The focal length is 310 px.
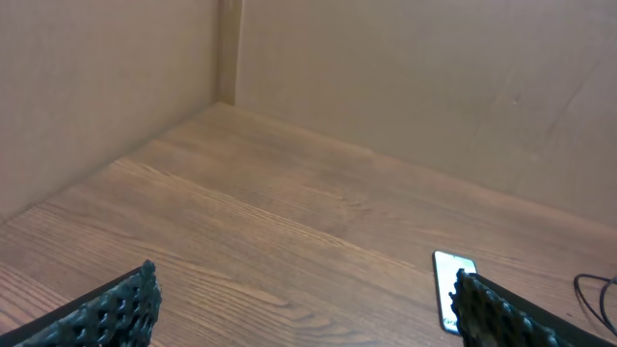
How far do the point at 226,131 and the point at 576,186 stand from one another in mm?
888

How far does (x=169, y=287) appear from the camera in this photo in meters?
0.45

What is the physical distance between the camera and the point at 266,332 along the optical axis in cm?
41.9

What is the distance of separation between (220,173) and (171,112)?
0.25m

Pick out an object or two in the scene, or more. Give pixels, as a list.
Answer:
- phone (450, 288)

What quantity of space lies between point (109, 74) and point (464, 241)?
0.77m

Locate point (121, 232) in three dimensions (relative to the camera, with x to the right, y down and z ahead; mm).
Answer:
(-308, 96, 511)

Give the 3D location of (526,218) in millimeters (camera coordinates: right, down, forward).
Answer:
(515, 104, 735)

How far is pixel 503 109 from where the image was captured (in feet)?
2.38

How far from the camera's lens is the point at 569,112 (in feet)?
2.25

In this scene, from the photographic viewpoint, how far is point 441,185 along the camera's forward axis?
786 mm

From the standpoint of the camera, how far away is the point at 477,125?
0.76 metres

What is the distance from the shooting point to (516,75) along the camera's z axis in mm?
686

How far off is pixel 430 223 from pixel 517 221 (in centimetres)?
23.1

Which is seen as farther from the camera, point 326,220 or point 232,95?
point 232,95

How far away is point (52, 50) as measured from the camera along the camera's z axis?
1.601 feet

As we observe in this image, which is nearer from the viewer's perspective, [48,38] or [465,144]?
[48,38]

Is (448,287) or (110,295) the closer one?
(110,295)
